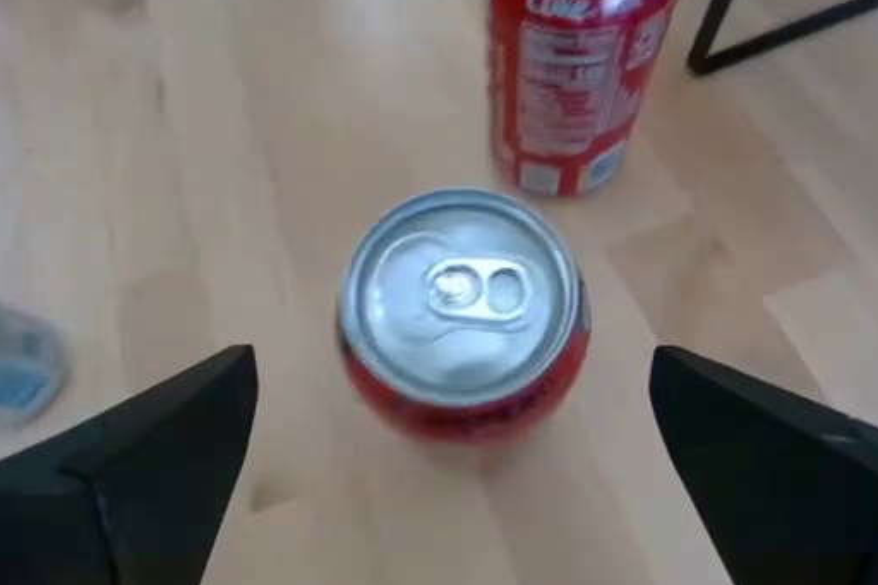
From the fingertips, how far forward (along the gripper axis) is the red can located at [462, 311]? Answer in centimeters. 2.7 centimeters
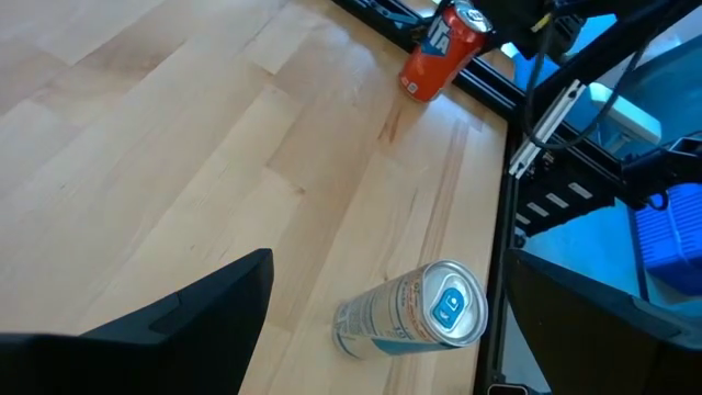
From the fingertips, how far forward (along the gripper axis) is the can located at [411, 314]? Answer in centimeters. 7.8 centimeters
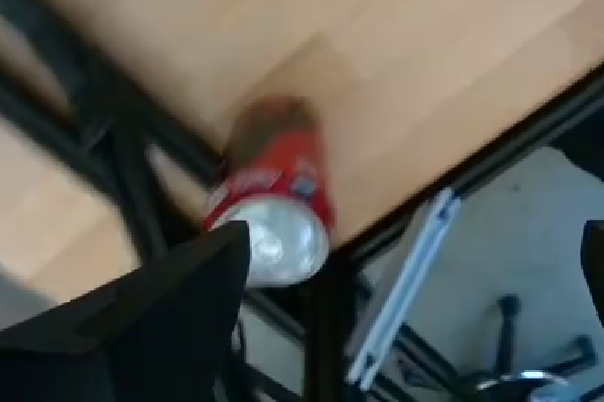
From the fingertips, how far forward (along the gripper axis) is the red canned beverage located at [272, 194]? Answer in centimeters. 11.4 centimeters
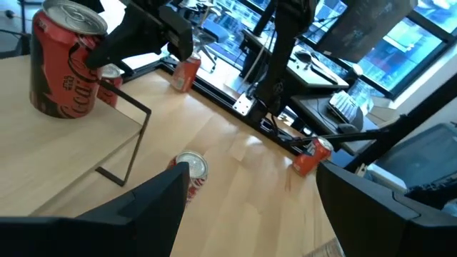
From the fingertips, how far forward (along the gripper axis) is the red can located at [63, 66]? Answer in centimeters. 14.5 centimeters
